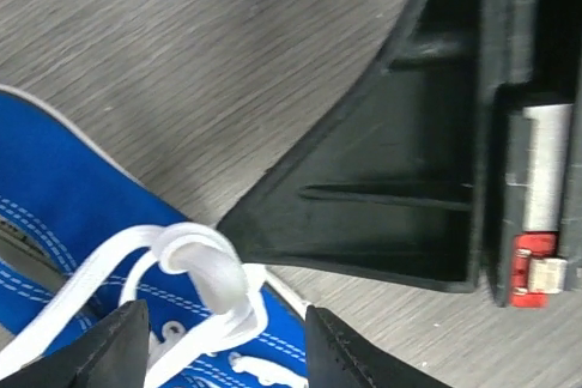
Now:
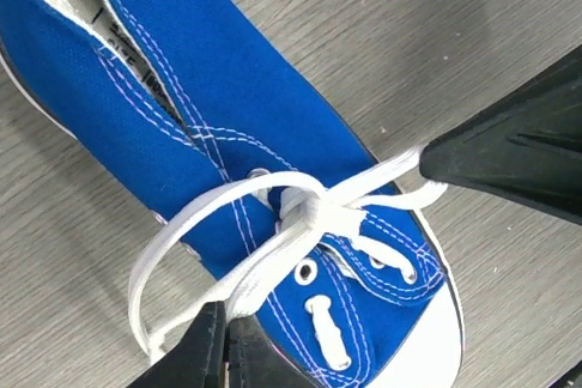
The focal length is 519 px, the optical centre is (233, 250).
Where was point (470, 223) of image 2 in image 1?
[392, 322]
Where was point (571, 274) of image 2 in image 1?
[512, 366]
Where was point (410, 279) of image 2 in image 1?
out of view
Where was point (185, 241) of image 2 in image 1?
hidden
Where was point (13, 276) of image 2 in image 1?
out of view
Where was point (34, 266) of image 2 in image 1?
out of view
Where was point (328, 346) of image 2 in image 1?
out of view
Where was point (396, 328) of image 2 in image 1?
out of view
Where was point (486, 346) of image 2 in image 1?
out of view
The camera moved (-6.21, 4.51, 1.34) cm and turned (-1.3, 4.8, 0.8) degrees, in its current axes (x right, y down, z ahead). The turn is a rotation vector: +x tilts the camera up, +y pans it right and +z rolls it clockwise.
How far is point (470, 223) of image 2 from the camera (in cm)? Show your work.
Match in image 1: (392, 322)
Lens distortion: small
Without the rotation = (392, 322) rotated by (1.3, -4.8, -0.8) degrees = (346, 307)
Disparity in x = 346 - 470 = -124 px
Pixels from centre = 346 - 233 = 113 px
Depth = (focal length * move right - pixels from centre * move ahead) / disparity = (519 * (-6.21) - 113 * 1.34) / (-124) = (-3222.99 - 151.42) / (-124) = -3374.41 / (-124) = 27.2 cm
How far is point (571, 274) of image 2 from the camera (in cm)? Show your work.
Match in image 1: (512, 366)
Lens distortion: small
Without the rotation = (512, 366) rotated by (1.3, -4.8, -0.8) degrees = (459, 346)
Disparity in x = 459 - 571 = -112 px
Pixels from centre = 459 - 233 = 226 px
Depth = (focal length * move right - pixels from centre * move ahead) / disparity = (519 * (-6.21) - 226 * 1.34) / (-112) = (-3222.99 - 302.84) / (-112) = -3525.83 / (-112) = 31.5 cm
